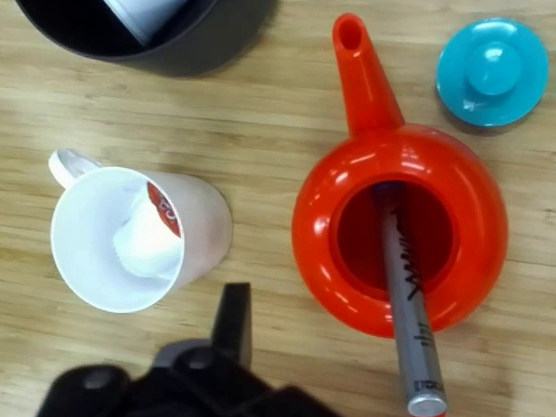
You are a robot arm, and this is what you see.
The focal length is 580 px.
How wide does the turquoise lid measure? Tell me briefly.
Answer:
I'd say 5.6 cm.
Compute the depth of the turquoise lid in camera coordinates. Tell me briefly.
Answer:
About 29.7 cm from the camera.
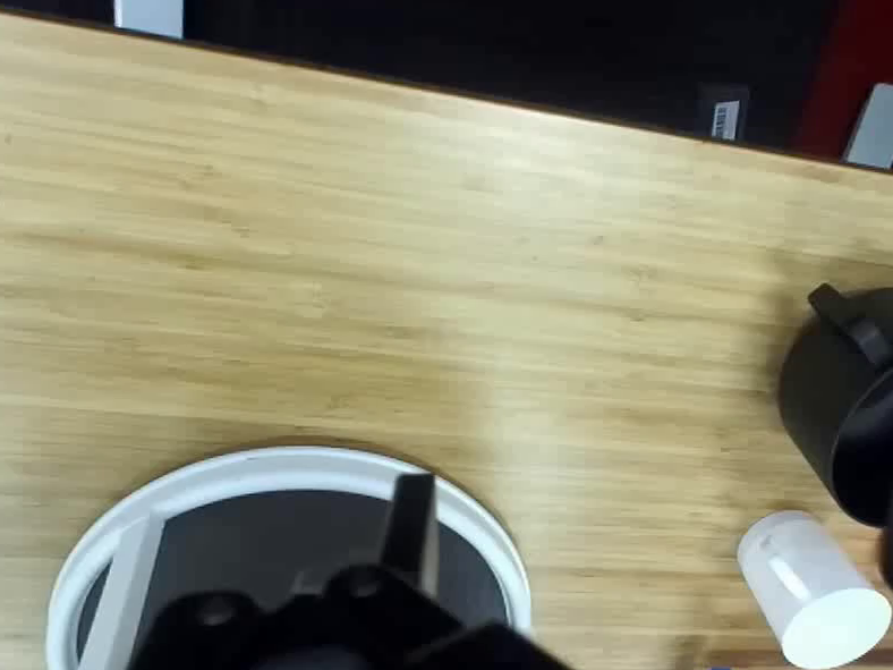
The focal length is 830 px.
How wide does the small white cup measure? Tell me briefly.
Answer:
I'd say 6.7 cm.
Compute the depth of the small white cup in camera coordinates. Tell me briefly.
Answer:
About 52.6 cm from the camera.
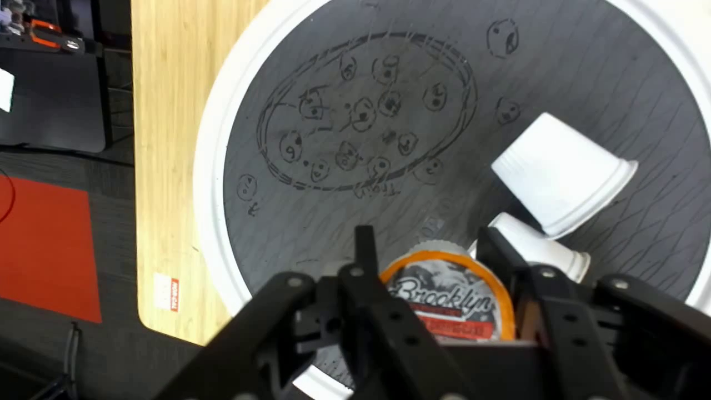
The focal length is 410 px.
How wide does the white cup at (564, 175) measure? Tell me briefly.
Answer:
I'd say 4.6 cm.
Compute the depth of the white cup at (564, 175) in camera coordinates. Tell me briefly.
Answer:
About 17.6 cm from the camera.
